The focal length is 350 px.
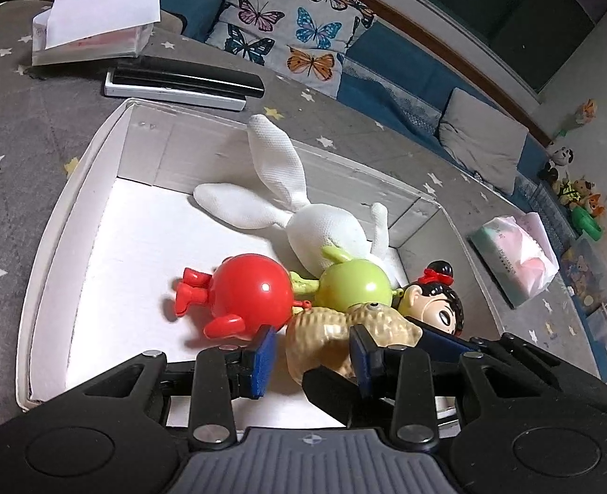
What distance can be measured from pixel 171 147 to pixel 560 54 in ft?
11.00

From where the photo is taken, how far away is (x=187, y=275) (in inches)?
7.61

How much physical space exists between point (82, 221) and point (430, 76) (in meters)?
1.99

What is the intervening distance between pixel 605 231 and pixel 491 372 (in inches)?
95.82

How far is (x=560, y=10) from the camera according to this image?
5.762 feet

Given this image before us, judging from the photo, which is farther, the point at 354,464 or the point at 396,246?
the point at 396,246

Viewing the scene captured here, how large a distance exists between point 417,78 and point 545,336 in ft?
5.56

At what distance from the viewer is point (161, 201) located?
0.24 meters

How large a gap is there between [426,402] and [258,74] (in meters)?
0.50

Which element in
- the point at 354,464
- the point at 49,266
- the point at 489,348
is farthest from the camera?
the point at 489,348

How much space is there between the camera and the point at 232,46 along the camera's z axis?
1.24 m

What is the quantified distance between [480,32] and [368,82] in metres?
1.38

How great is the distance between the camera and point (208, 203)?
0.24 m

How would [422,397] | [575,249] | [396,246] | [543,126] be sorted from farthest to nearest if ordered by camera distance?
[543,126]
[575,249]
[396,246]
[422,397]

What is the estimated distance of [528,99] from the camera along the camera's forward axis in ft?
7.56

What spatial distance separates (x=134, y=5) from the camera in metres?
0.25

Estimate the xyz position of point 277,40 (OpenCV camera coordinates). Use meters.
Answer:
(-0.115, -0.872, 1.287)

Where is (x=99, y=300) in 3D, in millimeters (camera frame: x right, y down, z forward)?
(-119, 30, 176)

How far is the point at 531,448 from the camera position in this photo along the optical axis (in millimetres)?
47

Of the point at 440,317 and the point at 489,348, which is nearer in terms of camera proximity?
the point at 489,348

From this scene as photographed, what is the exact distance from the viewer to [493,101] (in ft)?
6.52

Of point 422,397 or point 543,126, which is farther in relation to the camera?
point 543,126

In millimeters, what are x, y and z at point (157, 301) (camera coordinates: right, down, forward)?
(-88, 33, 196)
